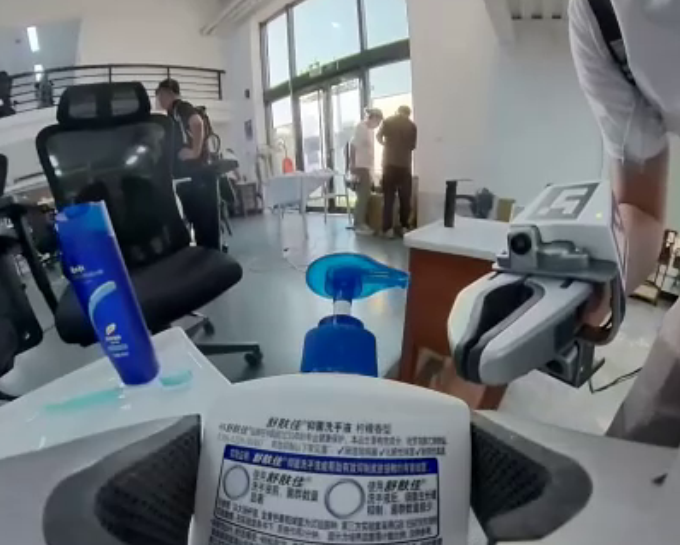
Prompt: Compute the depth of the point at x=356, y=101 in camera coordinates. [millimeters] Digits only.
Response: 4044

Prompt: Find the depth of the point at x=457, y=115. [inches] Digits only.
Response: 114.3

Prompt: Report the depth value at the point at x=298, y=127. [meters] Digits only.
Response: 4.935

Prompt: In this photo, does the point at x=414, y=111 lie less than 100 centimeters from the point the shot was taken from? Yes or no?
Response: No

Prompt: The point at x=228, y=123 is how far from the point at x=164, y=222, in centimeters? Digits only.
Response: 625.3

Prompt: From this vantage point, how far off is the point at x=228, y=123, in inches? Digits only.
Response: 221.9

